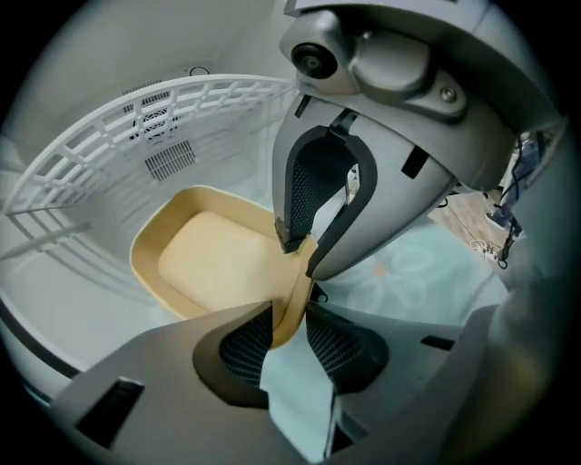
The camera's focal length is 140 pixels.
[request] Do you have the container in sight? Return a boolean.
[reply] True
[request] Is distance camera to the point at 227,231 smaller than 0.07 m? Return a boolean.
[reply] False
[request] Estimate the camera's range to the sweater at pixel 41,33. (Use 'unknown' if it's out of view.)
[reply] unknown
